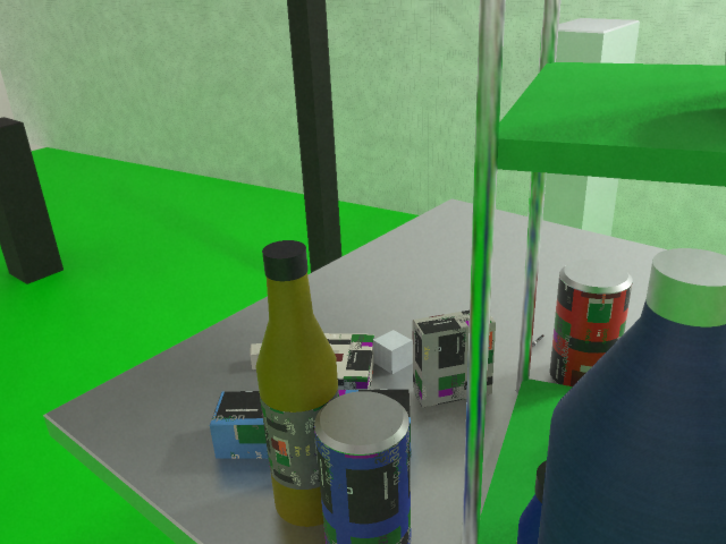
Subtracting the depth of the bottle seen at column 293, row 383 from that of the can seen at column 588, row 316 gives 15.4 cm.
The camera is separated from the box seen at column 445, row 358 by 64.3 cm.
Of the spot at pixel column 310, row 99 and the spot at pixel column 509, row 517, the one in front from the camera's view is the spot at pixel column 509, row 517.
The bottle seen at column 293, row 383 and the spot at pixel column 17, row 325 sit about 238.3 cm from each other.
